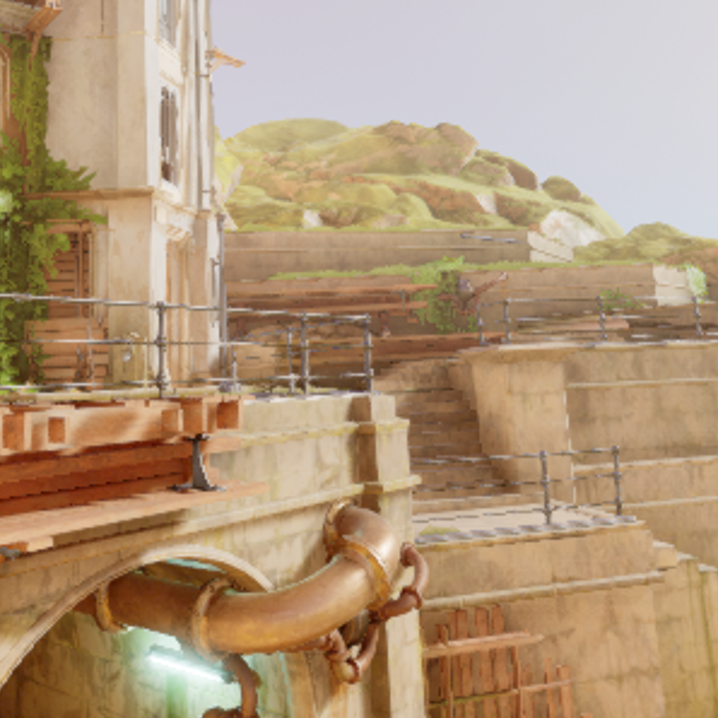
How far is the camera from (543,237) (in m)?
26.0

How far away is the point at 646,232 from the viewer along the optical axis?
3137 cm

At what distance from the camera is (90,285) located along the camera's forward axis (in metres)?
17.0

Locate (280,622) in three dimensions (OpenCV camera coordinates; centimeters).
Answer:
(-74, 232, 737)

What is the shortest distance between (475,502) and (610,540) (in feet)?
7.72

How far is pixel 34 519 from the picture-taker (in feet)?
17.6

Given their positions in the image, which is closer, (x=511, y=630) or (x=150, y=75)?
(x=511, y=630)

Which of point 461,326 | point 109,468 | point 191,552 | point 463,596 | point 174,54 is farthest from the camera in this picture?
point 461,326

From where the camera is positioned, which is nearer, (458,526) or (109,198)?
(458,526)

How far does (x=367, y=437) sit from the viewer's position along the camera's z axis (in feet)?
30.4

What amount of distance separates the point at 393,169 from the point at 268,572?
95.1 feet

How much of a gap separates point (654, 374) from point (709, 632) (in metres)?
4.89

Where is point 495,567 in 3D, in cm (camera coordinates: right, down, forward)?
(172, 260, 1066)

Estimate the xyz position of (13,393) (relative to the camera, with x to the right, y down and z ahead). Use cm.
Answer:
(-701, 64, 1534)

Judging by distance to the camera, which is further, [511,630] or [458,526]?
[458,526]

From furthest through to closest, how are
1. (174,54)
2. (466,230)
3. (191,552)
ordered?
(466,230) → (174,54) → (191,552)

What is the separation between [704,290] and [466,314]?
8628 millimetres

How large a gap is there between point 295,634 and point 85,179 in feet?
42.9

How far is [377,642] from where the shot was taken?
922 cm

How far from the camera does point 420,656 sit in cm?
971

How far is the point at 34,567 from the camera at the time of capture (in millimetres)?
5801

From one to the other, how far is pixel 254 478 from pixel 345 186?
2591 cm

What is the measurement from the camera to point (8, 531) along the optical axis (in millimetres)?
4850
